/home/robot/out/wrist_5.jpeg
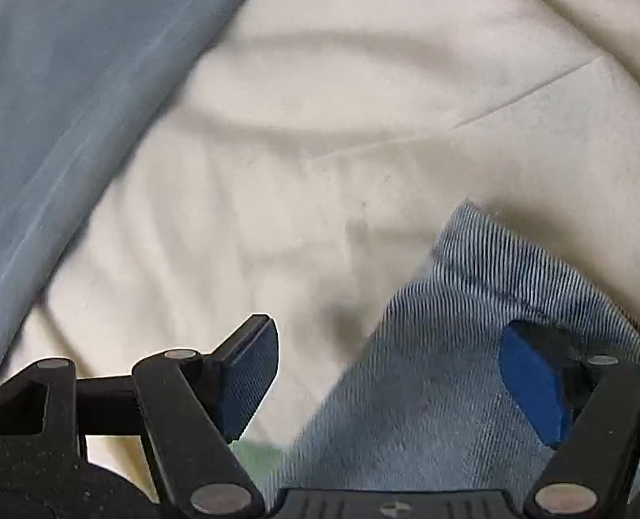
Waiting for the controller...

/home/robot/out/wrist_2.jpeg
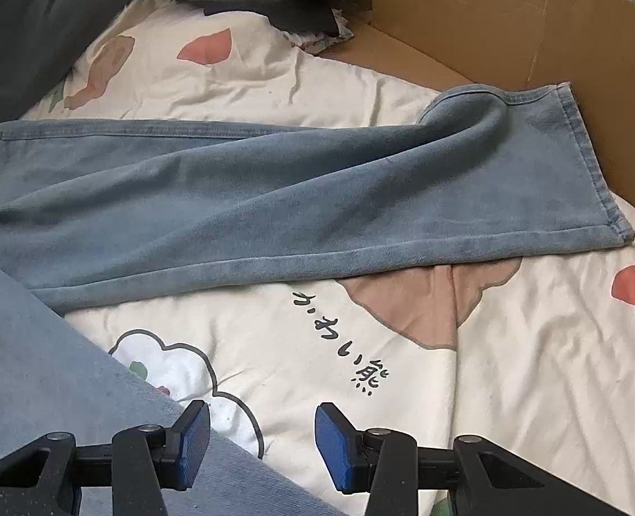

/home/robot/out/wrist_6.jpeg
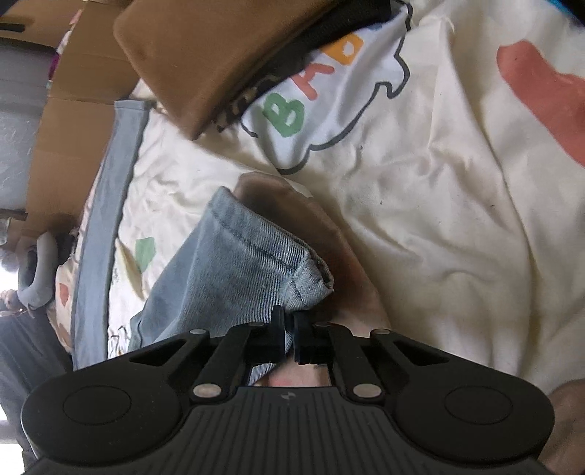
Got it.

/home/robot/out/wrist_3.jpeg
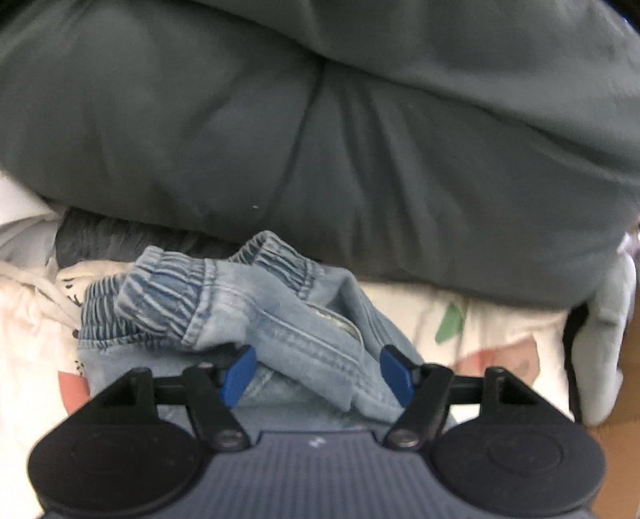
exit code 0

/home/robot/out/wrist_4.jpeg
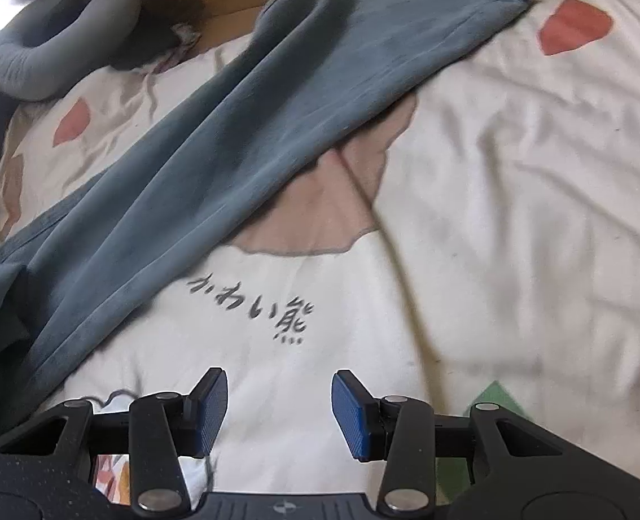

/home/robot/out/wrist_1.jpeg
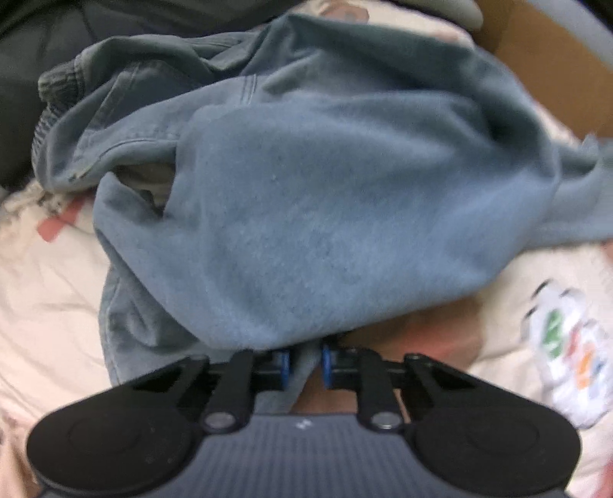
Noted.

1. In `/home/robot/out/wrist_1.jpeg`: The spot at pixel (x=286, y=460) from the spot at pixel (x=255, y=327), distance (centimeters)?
Approx. 6.4cm
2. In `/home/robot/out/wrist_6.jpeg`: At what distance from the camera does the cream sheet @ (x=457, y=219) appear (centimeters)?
Approx. 12.4cm
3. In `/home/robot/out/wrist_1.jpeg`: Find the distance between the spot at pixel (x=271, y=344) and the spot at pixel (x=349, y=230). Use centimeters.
Approx. 5.8cm
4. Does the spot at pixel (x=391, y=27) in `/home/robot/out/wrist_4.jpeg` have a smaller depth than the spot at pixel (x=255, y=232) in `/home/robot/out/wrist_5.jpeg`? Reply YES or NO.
NO
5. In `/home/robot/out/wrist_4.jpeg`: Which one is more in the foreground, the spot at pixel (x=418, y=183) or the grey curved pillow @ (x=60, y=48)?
The spot at pixel (x=418, y=183)
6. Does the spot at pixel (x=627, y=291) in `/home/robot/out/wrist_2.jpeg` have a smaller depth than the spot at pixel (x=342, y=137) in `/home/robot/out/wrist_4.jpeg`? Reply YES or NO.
NO
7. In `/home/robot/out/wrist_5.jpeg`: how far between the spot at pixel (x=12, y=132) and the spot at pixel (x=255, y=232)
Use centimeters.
Approx. 14.3cm
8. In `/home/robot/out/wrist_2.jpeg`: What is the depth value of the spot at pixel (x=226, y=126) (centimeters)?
Approx. 42.8cm
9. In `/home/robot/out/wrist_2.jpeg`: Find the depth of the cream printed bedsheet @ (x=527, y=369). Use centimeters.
Approx. 28.2cm
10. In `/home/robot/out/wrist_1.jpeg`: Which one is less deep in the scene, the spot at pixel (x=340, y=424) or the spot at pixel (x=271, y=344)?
The spot at pixel (x=340, y=424)
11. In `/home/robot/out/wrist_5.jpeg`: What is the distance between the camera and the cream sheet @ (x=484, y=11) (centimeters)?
Approx. 15.6cm
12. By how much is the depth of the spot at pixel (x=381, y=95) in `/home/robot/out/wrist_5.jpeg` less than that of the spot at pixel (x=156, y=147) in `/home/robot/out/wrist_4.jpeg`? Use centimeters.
15.1cm
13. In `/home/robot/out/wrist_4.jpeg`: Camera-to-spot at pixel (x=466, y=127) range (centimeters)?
Approx. 23.1cm
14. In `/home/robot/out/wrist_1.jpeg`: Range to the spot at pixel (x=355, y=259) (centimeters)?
Approx. 11.5cm
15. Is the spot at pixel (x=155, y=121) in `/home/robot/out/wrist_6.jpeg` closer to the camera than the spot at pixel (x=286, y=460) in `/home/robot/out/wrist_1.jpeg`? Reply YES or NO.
NO
